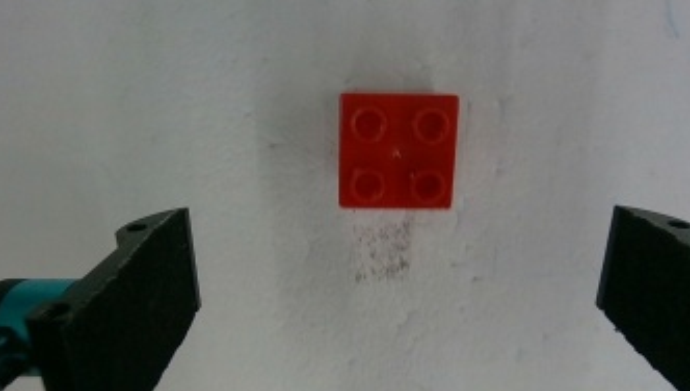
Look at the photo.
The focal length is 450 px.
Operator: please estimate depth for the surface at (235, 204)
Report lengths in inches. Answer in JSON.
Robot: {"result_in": 6.7}
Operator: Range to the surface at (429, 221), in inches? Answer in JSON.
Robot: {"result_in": 6.7}
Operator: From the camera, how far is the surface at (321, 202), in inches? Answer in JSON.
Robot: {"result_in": 6.7}
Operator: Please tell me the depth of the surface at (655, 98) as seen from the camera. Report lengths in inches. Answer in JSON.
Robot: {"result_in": 6.3}
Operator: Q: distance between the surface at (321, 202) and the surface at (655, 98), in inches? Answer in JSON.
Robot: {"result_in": 4.9}
